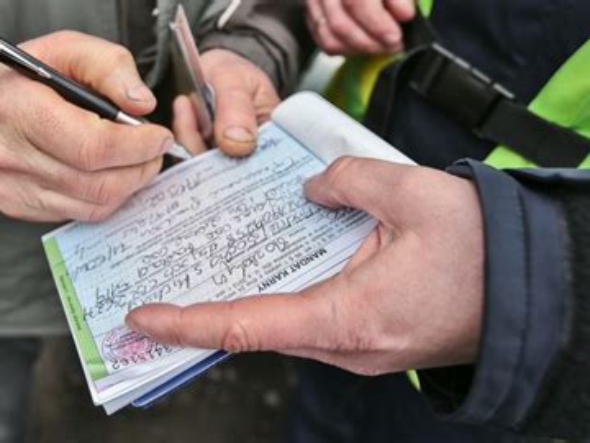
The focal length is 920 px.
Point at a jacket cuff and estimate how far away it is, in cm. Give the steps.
Location: (510, 305)
Endpoints: (490, 424), (526, 187)
Apparent span = √((526 − 490)² + (424 − 187)²) = 240 px
Real span ≈ 10.6 cm
Distance from the camera = focal length × real span ÷ apparent span = 920 × 10.6 ÷ 240 = 40.6 cm
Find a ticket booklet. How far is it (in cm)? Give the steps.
Location: (207, 246)
Endpoints: (76, 345), (364, 128)
Apparent span = √((364 − 76)² + (345 − 128)²) = 361 px
Real span ≈ 19.1 cm
Distance from the camera = focal length × real span ÷ apparent span = 920 × 19.1 ÷ 361 = 48.7 cm
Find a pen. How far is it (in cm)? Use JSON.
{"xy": [45, 74], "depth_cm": 44.8}
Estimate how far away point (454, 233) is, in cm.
41.9
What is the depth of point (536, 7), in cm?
49.2
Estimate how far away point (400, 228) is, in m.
0.434
